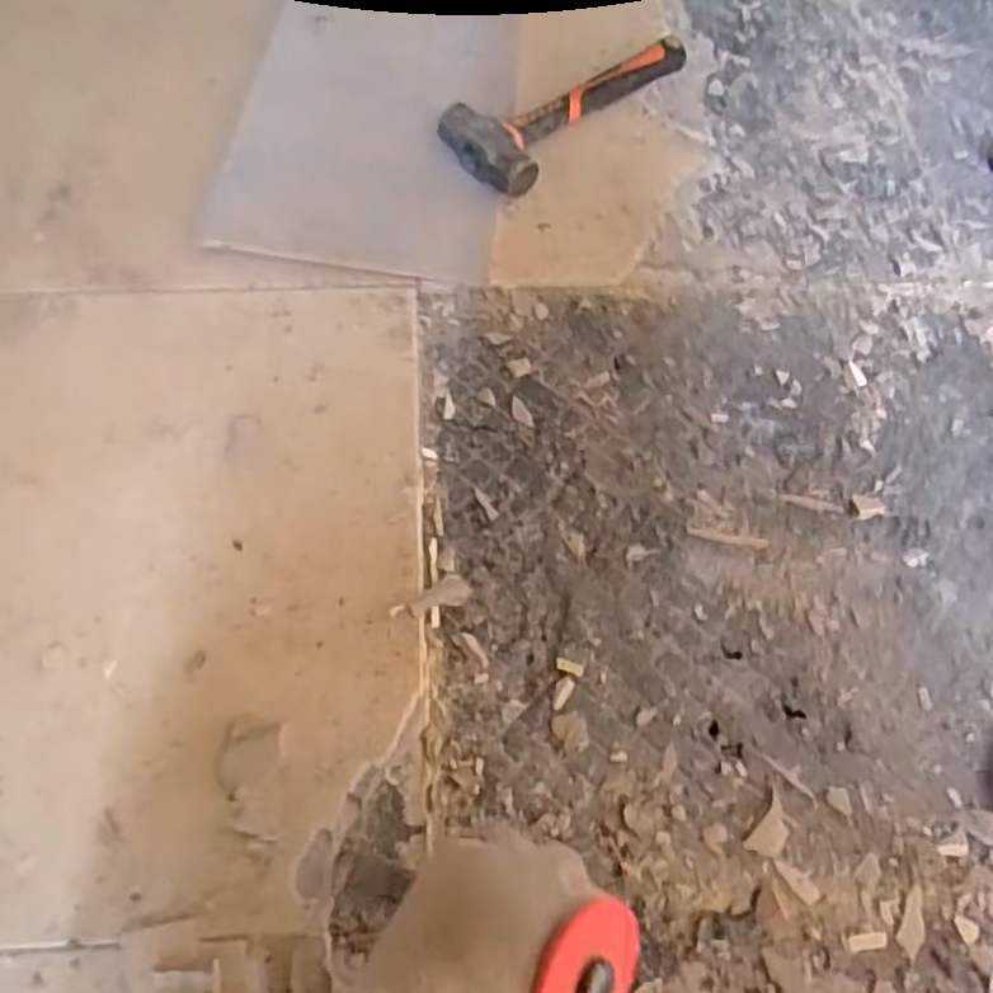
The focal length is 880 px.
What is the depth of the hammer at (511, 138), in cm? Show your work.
Edges: (440, 140), (686, 62)
Real size across the line of sight: about 24.9 cm
Size in the image = sqrt((686 - 440)^2 + (140 - 62)^2) = 258 px
Depth = focal length * real size / size in the image = 880 * 24.9 / 258 = 84.9 cm
